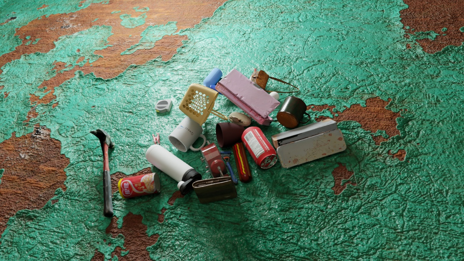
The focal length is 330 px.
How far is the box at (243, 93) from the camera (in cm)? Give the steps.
Opposite edges: (219, 80), (272, 120)
Physical size across the view ≈ 23.7 cm
Size in pixels = √((272 - 219)² + (120 - 80)²) = 66 px
Depth = focal length × physical size / size in pixels = 330 × 23.7 / 66 = 118.5 cm
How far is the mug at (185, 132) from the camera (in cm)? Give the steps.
Opposite edges: (197, 122), (174, 147)
Physical size across the view ≈ 11.7 cm
Size in pixels = √((197 - 174)² + (147 - 122)²) = 34 px
Depth = focal length × physical size / size in pixels = 330 × 11.7 / 34 = 113.6 cm
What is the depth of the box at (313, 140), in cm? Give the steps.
Opposite edges: (276, 153), (342, 133)
Physical size across the view ≈ 22.5 cm
Size in pixels = √((342 - 276)² + (153 - 133)²) = 69 px
Depth = focal length × physical size / size in pixels = 330 × 22.5 / 69 = 107.6 cm
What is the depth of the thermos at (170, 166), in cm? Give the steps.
Opposite edges: (149, 147), (192, 189)
Physical size across the view ≈ 19.9 cm
Size in pixels = √((192 - 149)² + (189 - 147)²) = 60 px
Depth = focal length × physical size / size in pixels = 330 × 19.9 / 60 = 109.4 cm
